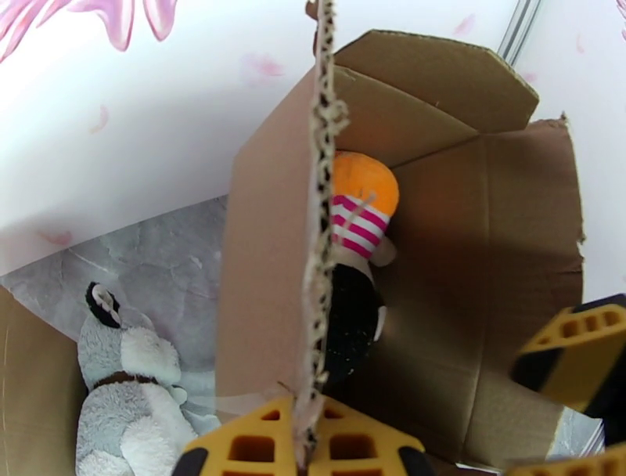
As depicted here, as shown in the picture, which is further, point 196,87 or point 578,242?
point 196,87

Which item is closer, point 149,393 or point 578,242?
point 578,242

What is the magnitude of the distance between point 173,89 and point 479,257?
33.8 cm

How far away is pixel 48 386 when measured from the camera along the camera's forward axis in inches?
8.28

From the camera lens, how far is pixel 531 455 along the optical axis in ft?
0.415

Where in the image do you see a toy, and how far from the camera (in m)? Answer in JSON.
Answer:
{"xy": [362, 211], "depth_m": 0.220}

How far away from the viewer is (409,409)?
0.753 ft

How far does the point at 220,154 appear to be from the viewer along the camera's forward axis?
424mm

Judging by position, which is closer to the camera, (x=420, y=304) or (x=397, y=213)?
(x=420, y=304)

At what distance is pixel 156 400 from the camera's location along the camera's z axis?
25.2 cm

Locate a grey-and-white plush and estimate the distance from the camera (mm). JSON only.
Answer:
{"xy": [129, 392], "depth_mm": 237}

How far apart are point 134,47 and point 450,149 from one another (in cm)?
30.6

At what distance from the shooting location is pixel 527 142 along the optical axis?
16.8cm

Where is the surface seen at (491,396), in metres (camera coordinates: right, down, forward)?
(0.122, 0.099, 0.172)

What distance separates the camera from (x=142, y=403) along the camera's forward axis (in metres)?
0.235

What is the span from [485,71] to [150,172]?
0.390 meters

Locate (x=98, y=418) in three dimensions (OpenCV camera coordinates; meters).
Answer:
(-0.179, 0.150, 0.208)

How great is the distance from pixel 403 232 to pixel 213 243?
0.275 m

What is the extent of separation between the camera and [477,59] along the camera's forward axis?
126 millimetres
